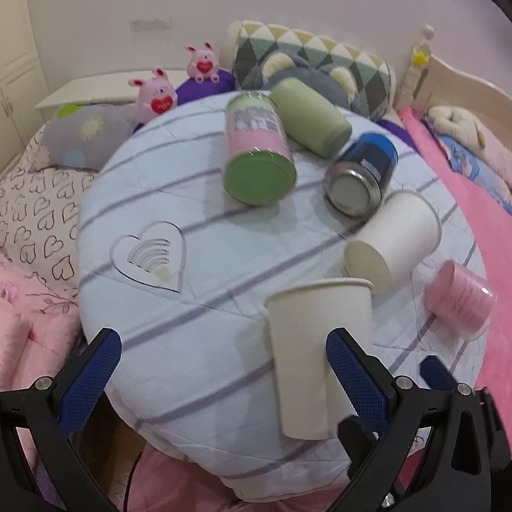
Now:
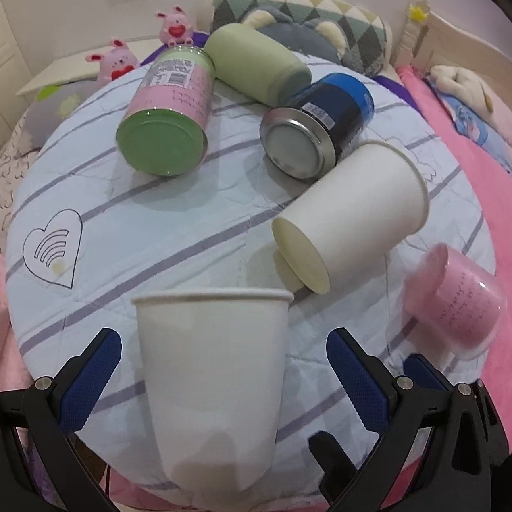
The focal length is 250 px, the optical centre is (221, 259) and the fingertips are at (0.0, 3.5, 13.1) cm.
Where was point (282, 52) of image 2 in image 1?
[332, 110]
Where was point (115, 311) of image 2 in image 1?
[228, 311]
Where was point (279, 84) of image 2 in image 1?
[332, 138]
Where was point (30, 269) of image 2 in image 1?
[124, 273]
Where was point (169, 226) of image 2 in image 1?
[265, 245]
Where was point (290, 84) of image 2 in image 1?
[339, 139]
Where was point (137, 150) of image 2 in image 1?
[240, 181]
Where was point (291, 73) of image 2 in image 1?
[342, 131]
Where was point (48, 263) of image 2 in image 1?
[150, 269]
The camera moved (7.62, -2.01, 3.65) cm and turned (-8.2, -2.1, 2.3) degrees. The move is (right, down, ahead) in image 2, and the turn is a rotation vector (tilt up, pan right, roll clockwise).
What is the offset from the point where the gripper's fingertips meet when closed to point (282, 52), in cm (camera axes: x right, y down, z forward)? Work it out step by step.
Match in image 1: (332, 110)
Lens distortion: too large to triangulate
Estimated depth ≈ 16.8 cm
Right of the camera ≈ 5.7 cm
Down from the camera ≈ -19.3 cm
Offset = (right, down, depth) - fingertips = (5.7, -19.3, 16.8) - (0.0, 3.5, 13.1) = (5.7, -22.8, 3.7) cm
Would the fingertips close on that exact spot? no
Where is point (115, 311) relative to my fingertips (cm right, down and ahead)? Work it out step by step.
Match in image 1: (228, 311)
Lens distortion: too large to triangulate
Estimated depth ≈ 13.9 cm
Right of the camera ≈ -6.4 cm
Down from the camera ≈ 3.2 cm
Offset = (right, down, depth) - fingertips = (-6.4, 3.2, 13.9) - (0.0, 3.5, 13.1) = (-6.4, -0.3, 0.8) cm
Would the fingertips close on that exact spot? no
